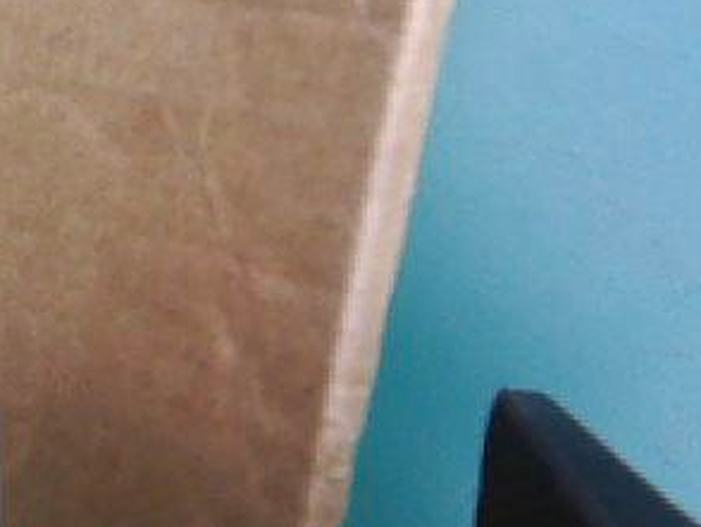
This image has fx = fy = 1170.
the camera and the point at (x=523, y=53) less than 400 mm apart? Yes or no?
yes
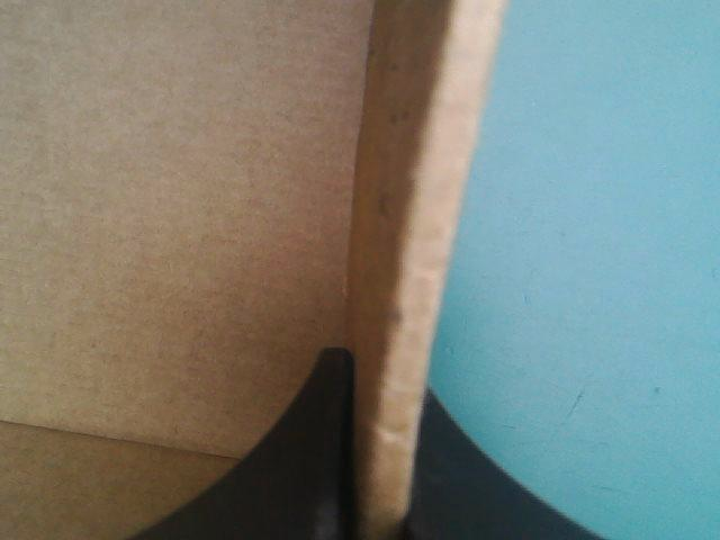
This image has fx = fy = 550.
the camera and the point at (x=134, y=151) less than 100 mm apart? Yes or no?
no
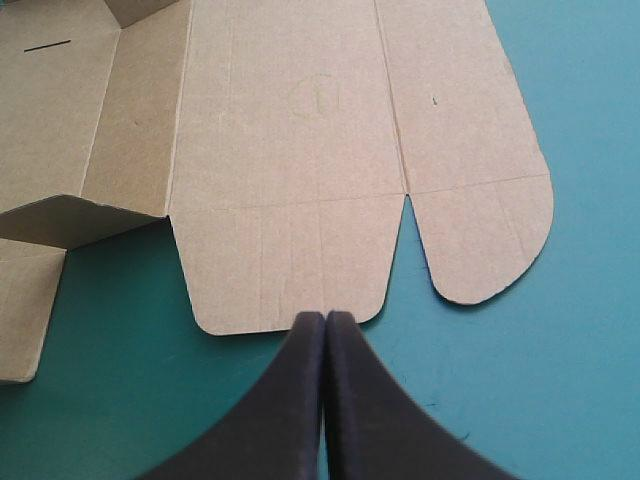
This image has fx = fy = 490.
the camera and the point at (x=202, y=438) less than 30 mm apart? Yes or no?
no
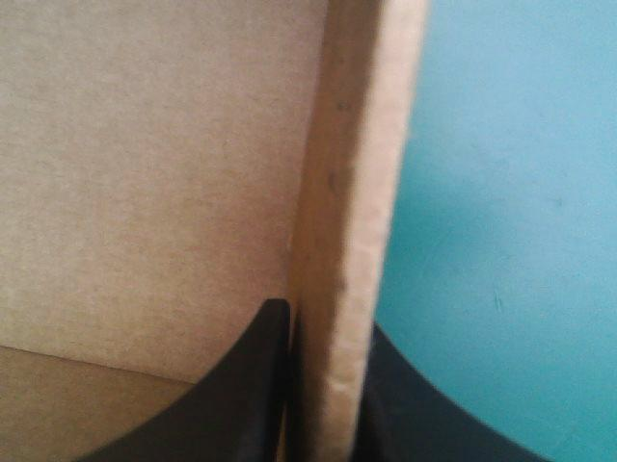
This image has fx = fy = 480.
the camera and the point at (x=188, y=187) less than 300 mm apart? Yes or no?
yes
